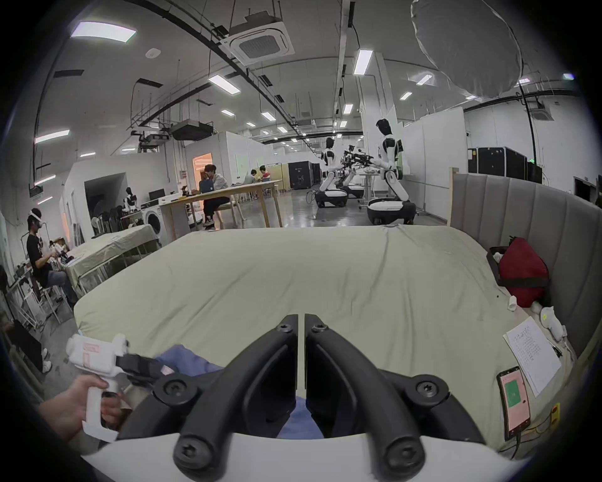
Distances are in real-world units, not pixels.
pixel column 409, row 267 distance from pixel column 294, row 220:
2.8 m.
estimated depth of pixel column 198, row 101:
5.5 m.
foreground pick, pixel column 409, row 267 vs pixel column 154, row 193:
Pixel column 409, row 267.
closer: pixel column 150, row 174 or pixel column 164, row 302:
Pixel column 164, row 302.
